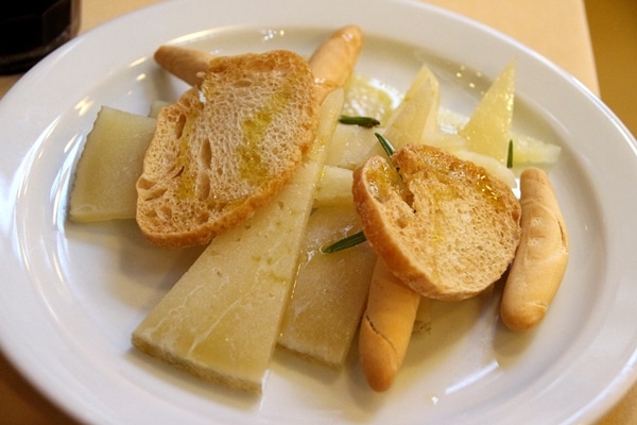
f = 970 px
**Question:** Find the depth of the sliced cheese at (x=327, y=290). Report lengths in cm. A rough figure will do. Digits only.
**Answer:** 30

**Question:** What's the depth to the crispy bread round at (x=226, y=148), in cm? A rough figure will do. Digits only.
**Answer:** 32

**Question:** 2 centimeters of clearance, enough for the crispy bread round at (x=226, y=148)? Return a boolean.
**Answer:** False

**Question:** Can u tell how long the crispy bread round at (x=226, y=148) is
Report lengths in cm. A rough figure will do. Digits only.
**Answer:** 8

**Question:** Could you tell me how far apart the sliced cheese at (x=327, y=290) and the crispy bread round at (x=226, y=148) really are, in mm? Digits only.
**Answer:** 61

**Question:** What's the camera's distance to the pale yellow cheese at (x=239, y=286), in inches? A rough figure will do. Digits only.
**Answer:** 11

